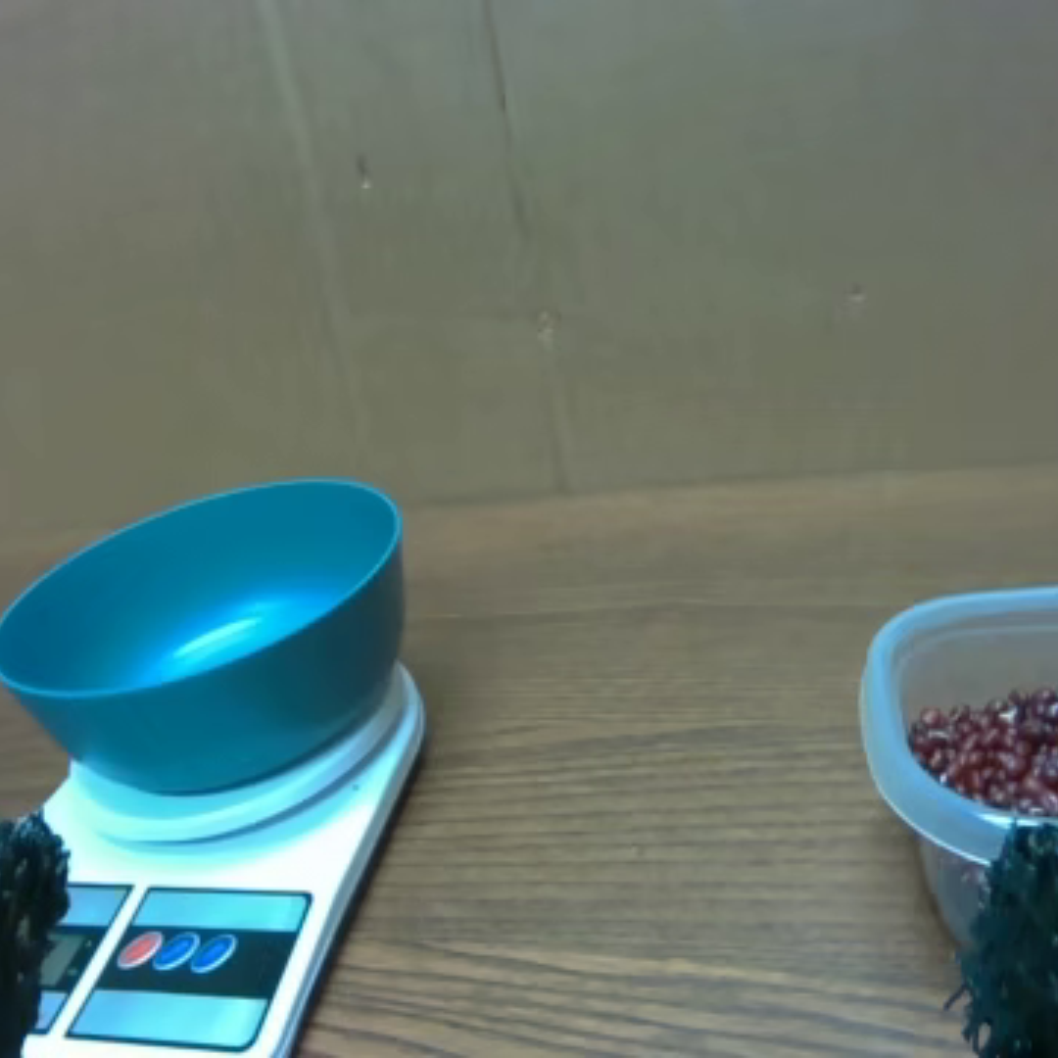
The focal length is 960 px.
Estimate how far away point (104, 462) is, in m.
0.751
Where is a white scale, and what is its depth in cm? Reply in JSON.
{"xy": [216, 877], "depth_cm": 34.6}
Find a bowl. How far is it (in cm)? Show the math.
Location: (157, 700)
Opposite edges: (33, 716), (401, 569)
Size in the image = √((401 − 33)² + (716 − 569)²) = 396 px
Real size ≈ 14.0 cm
Depth = focal length × real size / size in the image = 960 × 14.0 / 396 = 33.9 cm
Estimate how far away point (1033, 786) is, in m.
0.281
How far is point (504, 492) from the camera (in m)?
0.676
